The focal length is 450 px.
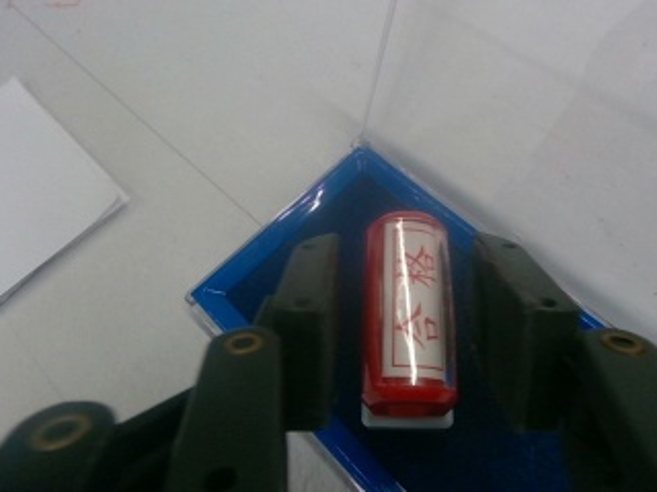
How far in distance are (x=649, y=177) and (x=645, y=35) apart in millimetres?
79

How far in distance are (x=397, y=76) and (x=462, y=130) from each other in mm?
42

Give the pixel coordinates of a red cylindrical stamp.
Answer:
[413,308]

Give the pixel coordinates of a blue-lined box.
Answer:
[269,277]

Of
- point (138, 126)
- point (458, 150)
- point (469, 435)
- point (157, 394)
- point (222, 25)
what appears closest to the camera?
point (469, 435)

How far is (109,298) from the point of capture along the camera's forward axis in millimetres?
174

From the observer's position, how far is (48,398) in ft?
0.528

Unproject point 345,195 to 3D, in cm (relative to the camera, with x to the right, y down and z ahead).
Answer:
(0.7, -1.8, 16.1)

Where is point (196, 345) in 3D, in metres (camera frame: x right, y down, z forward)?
(-0.046, 0.035, 0.161)

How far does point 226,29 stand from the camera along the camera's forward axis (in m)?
0.231

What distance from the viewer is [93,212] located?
0.189 metres

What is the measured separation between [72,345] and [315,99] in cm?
13.8

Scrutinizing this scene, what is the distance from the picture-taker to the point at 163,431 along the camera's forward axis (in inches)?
2.49

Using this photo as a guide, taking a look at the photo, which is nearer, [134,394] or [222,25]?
[134,394]

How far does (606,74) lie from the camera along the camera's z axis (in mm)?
186

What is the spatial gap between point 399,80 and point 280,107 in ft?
0.182

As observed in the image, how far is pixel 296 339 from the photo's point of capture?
75mm

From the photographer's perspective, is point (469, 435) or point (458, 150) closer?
point (469, 435)

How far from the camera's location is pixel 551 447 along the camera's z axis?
118 mm
